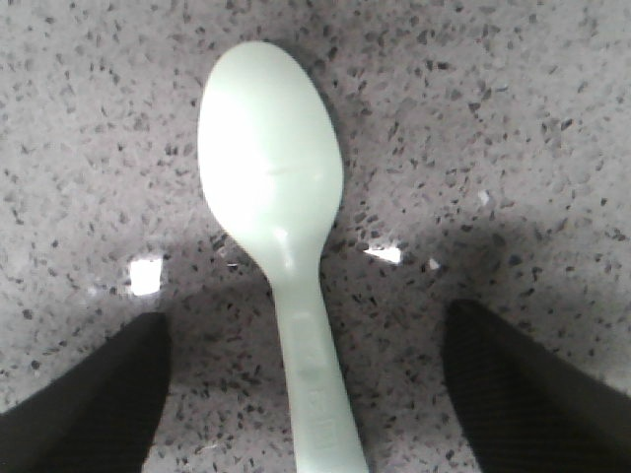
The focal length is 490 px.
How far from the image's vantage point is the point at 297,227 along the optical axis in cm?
11.6

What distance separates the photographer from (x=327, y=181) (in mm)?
114

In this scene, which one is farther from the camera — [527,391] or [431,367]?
[431,367]

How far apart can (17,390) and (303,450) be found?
76 mm

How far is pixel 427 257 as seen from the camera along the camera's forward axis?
0.406 feet

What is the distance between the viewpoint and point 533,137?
0.120 meters

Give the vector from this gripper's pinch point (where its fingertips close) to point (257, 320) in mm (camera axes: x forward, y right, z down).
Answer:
(5, -12, -3)

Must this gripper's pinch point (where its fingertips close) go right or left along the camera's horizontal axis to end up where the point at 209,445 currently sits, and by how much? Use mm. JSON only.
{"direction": "left", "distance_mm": 25}

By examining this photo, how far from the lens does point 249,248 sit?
11.8cm

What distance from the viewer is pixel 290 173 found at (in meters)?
0.114

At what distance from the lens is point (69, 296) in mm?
126

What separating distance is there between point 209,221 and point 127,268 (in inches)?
0.96

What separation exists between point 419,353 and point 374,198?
0.042 m

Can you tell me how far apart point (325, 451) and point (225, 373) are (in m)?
0.032

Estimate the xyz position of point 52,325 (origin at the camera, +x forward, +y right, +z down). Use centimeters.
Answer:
(12.7, -6.5, 2.8)

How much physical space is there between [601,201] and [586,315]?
0.029m

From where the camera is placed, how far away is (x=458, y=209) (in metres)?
0.122

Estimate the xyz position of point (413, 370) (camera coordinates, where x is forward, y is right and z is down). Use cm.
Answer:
(12.7, 2.8, 4.0)

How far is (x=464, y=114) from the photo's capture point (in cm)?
12.0

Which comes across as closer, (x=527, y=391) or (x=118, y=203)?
(x=527, y=391)

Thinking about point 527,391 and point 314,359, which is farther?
point 314,359

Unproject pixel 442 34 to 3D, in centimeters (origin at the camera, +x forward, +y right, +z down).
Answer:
(11.8, 3.3, -4.3)

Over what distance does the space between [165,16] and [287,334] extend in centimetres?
8.3

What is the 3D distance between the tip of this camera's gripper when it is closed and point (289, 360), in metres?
0.008

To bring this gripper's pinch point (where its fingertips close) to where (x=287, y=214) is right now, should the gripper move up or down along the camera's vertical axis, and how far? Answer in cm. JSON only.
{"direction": "up", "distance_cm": 3.0}
